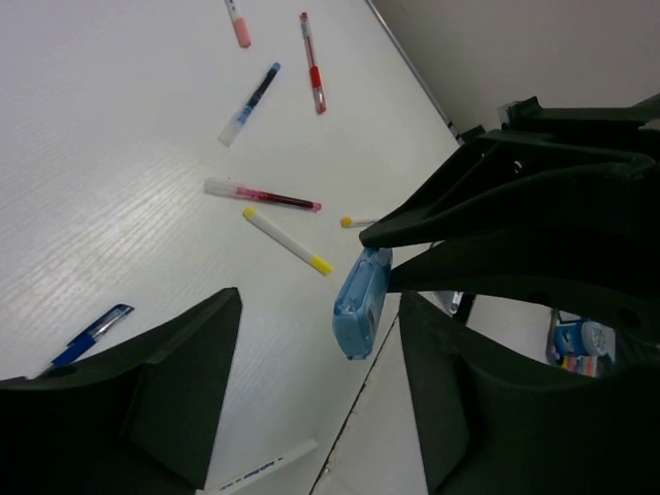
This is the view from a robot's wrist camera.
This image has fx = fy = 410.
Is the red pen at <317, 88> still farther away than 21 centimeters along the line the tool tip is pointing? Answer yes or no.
Yes.
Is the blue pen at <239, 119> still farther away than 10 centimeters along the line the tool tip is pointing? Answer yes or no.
Yes.
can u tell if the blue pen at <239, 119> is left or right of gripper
Left.
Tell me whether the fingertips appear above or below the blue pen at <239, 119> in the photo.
Below.
